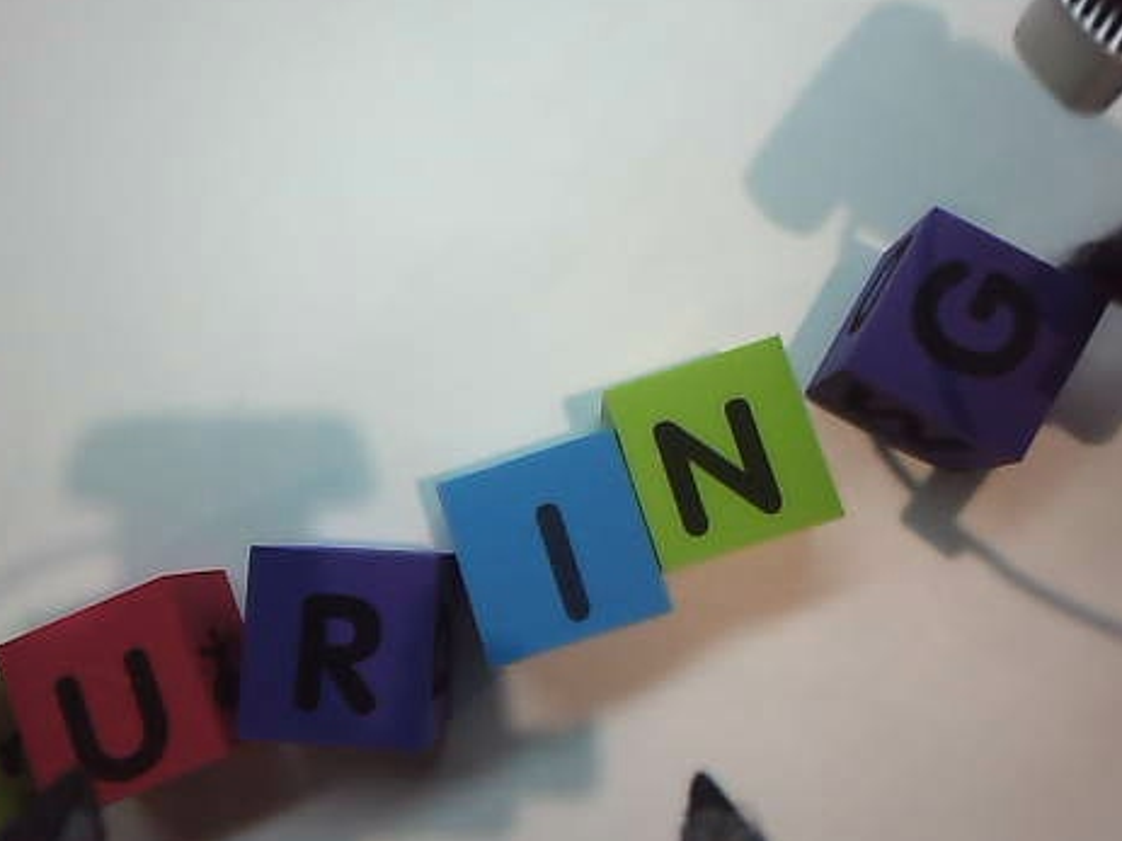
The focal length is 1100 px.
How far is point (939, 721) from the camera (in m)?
0.319
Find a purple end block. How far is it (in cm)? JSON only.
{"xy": [958, 335], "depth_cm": 28.4}
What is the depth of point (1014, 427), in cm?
28.0
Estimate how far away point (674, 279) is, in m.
0.346
